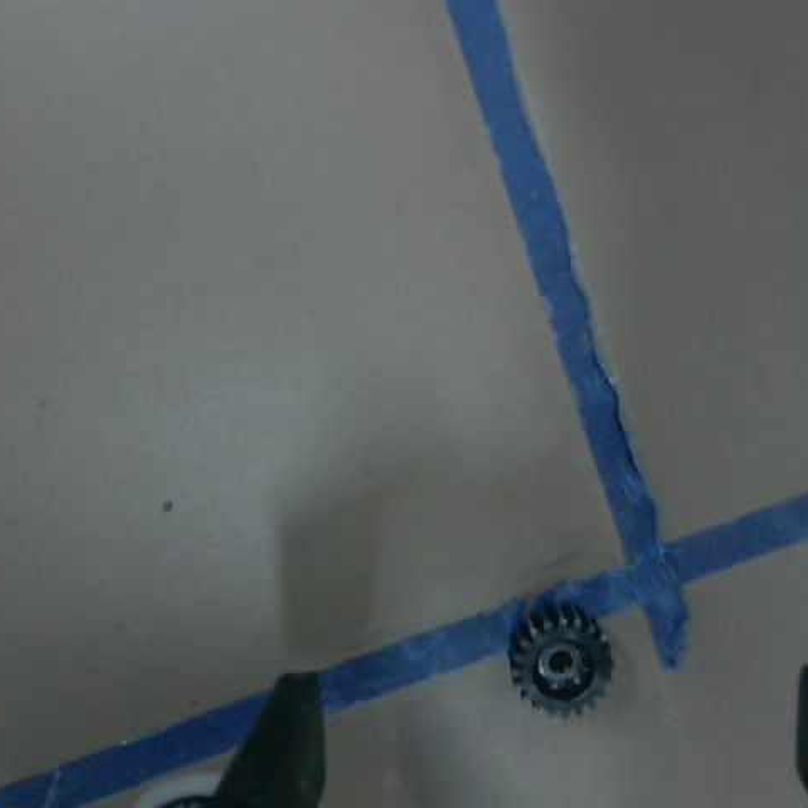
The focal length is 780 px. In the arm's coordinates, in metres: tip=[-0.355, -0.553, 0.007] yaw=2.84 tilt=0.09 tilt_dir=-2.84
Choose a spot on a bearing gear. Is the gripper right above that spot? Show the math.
Bearing gear: pixel (561, 659)
Spot straight below the gripper: (550, 673)
Offset right in the picture ≈ 0.003 m
Offset up in the picture ≈ 0.002 m
Picture right, in the arm's axes = (cos(yaw), sin(yaw)) = (cos(2.84), sin(2.84)) = (-0.955, 0.297)
Picture up, in the arm's axes = (-sin(yaw), cos(yaw)) = (-0.297, -0.955)
Move = offset right × picture right + offset up × picture up = 0.003 × (-0.955, 0.297) + 0.002 × (-0.297, -0.955) = (-0.003, -0.001) m
Goal = tip + move = (-0.355, -0.553) + (-0.003, -0.001) = (-0.358, -0.554) m
Length of the move = √((-0.003)² + (-0.001)²) = 0.003 m
Lined up (within 0.02 m)? 0.003 < 0.02, so yes
